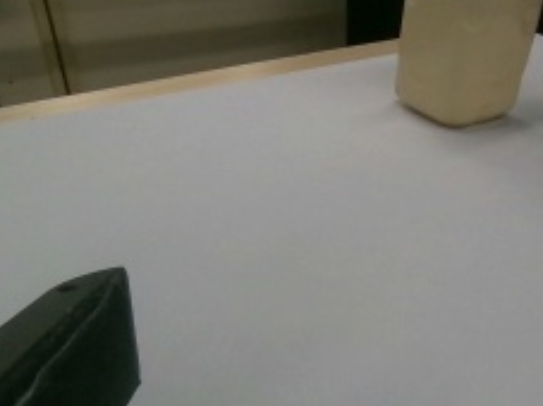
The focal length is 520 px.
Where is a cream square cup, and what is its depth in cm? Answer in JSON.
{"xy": [472, 5], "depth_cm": 35.0}
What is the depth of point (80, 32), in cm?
136.6
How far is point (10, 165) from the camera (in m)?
0.324
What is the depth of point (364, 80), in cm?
48.7
